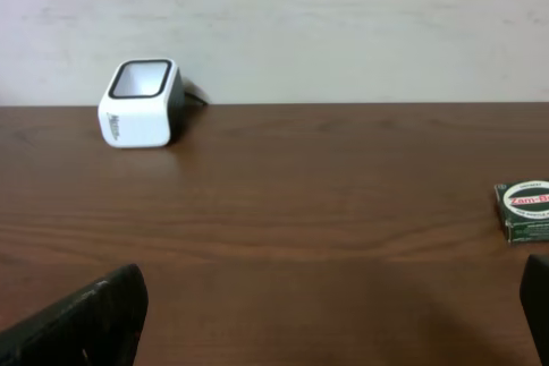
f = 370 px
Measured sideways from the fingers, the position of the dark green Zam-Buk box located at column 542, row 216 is 0.193 meters right.
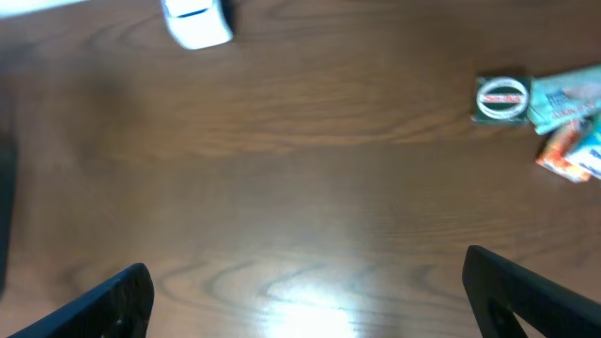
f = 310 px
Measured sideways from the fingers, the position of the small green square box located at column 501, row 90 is 0.276 meters right.
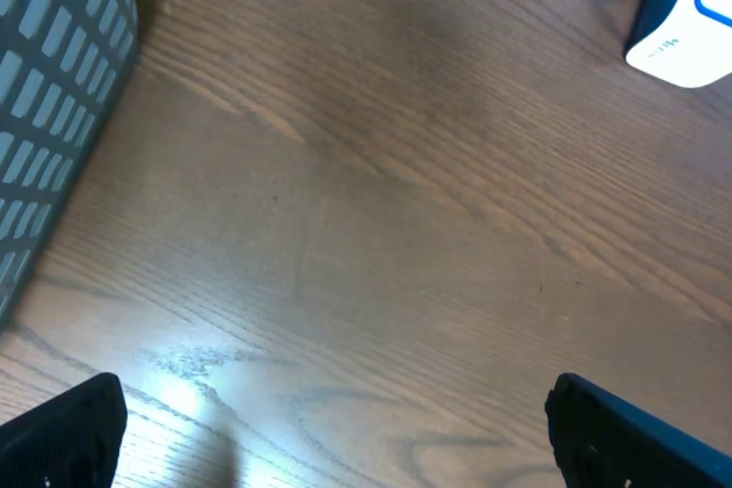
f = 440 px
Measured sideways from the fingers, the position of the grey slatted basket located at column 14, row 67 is 0.155 meters left.
